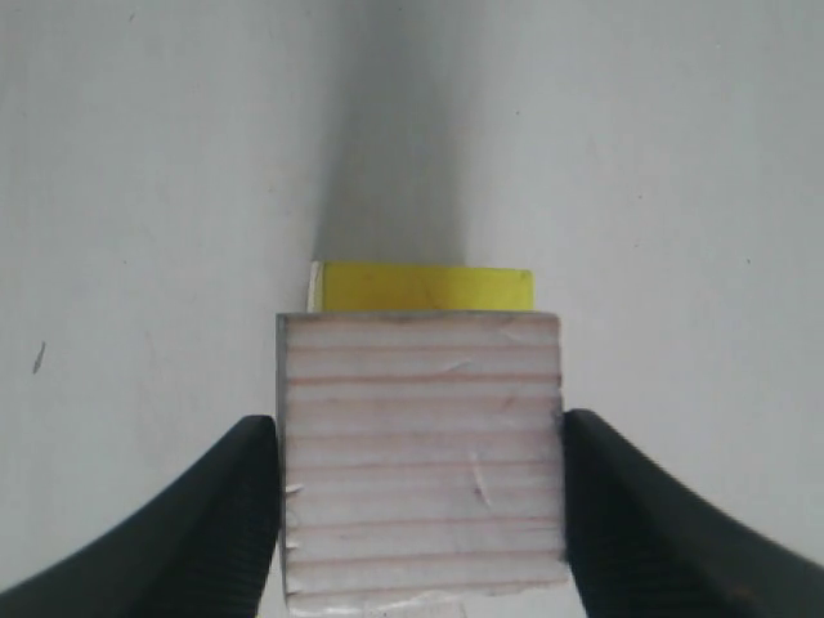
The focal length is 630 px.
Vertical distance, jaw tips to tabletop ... 19.1cm
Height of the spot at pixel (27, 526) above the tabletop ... 0.0cm
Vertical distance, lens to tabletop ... 31.2cm
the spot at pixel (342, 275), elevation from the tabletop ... 14.1cm
